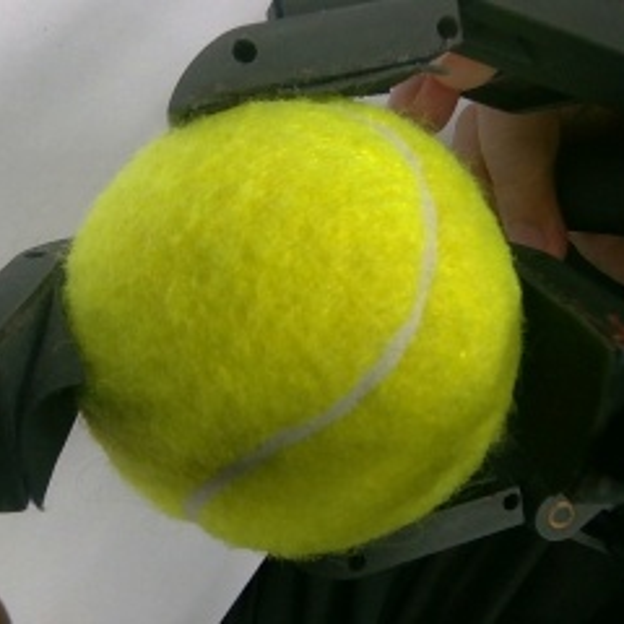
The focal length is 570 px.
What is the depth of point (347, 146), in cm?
7.3
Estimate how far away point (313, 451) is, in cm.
7.1
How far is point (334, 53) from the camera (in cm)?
7.2
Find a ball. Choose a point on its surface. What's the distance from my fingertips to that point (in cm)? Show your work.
Where the fingertips would meet: pixel (279, 288), depth: about 10.8 cm
Ball: pixel (289, 323), depth: about 6.8 cm
Ahead = object depth - fingertip depth = 6.8 - 10.8 = -4.0 cm
Right of the fingertips: about -0.1 cm
Down from the fingertips: about 0.6 cm
Distance = sqrt(ahead^2 + right^2 + down^2) = sqrt((-4.0)^2 + (-0.1)^2 + 0.6^2) = 4.0 cm
